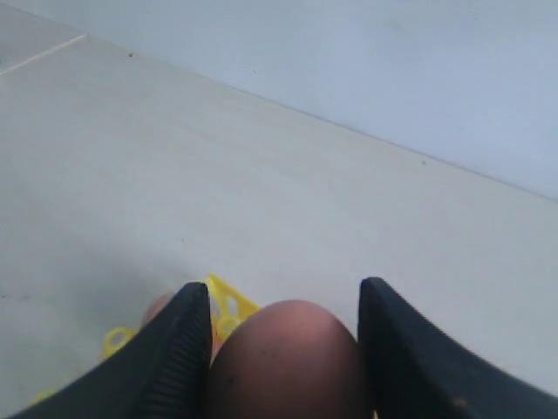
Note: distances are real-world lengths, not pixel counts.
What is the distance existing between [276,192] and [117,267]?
0.161m

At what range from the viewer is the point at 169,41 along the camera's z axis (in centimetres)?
59.8

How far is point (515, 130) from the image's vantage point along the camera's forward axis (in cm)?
38.5

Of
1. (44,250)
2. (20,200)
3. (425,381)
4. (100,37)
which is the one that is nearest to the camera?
(425,381)

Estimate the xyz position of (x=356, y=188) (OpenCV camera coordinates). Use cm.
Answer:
(7.8, -0.3, 42.4)

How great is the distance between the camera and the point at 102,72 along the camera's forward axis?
618 mm

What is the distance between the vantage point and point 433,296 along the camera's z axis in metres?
0.333

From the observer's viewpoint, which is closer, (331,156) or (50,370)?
(50,370)

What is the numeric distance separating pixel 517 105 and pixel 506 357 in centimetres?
20.7

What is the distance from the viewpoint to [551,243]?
366mm

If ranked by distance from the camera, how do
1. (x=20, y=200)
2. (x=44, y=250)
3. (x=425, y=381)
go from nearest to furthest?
(x=425, y=381) < (x=44, y=250) < (x=20, y=200)

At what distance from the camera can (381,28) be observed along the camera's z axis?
1.325 feet

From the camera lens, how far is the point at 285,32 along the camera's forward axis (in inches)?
18.60

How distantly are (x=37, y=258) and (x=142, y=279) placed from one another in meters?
0.101

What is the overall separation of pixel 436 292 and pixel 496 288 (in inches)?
1.84

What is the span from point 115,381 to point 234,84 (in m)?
0.528

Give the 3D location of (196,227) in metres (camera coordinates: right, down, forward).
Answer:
(-0.075, 0.032, 0.396)

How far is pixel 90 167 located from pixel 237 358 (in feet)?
1.400

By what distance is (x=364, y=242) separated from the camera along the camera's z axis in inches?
14.75

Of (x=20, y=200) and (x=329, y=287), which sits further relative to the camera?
(x=20, y=200)

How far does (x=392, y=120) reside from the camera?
45.5cm

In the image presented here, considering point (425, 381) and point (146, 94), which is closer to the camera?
point (425, 381)

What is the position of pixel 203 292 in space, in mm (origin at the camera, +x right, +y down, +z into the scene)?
(-19, 26, 109)
